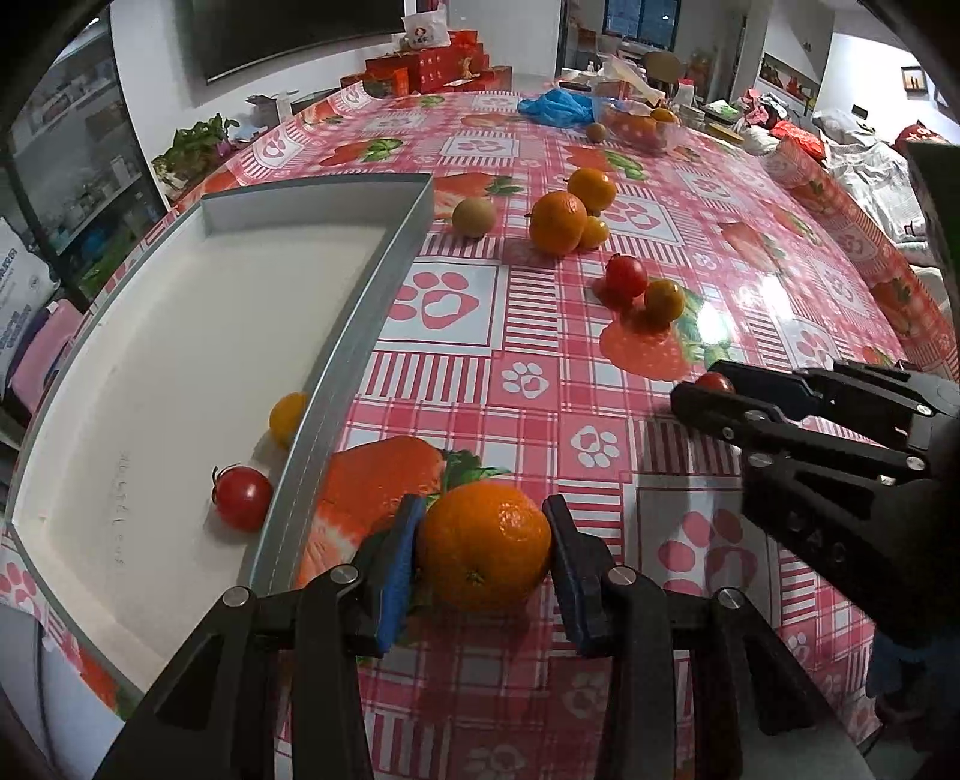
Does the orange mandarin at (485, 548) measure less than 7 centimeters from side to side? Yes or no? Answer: Yes
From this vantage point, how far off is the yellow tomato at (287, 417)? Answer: Somewhere near 12.1 centimeters.
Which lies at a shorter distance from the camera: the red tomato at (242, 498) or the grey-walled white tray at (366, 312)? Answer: Looks like the red tomato.
